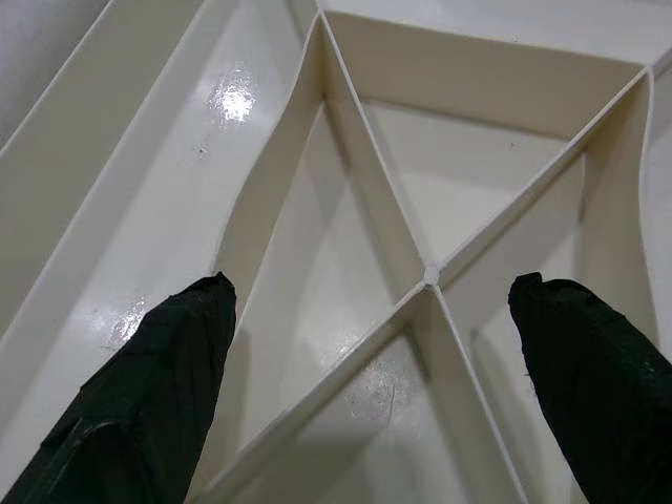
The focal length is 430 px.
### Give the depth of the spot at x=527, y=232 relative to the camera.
15.9 cm.

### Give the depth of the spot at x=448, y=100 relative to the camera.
17.5 cm.

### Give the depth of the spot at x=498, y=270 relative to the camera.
15.3 cm.

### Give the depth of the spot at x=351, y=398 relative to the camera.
13.3 cm.

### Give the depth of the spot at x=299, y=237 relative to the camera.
16.2 cm.

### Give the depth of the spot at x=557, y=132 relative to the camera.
17.4 cm.

